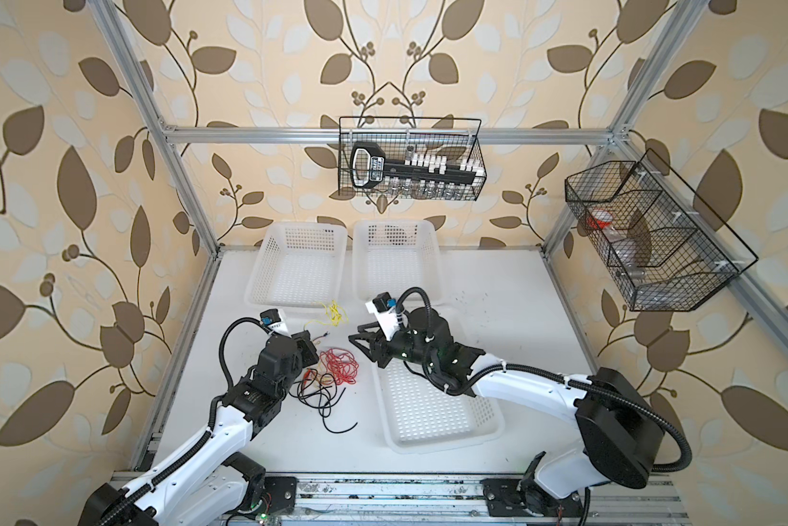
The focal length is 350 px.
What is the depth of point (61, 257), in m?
0.647
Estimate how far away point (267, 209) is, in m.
1.136
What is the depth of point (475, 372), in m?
0.586
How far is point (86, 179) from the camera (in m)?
0.712
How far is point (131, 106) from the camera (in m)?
0.854
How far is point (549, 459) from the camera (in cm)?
63.6
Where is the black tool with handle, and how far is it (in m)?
(370, 168), 0.857 m
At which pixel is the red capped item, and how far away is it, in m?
(598, 219), 0.817 m
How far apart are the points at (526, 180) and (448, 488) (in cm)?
86.6
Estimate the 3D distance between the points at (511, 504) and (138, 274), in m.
1.000
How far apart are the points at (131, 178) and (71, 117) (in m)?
0.185
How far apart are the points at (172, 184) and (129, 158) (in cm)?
18.8
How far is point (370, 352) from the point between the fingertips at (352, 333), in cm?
8.3
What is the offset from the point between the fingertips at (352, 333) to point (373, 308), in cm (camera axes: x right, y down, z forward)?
4.2, -6.2, -8.8
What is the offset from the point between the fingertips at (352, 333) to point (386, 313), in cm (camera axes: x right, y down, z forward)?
6.7, -5.3, -9.6
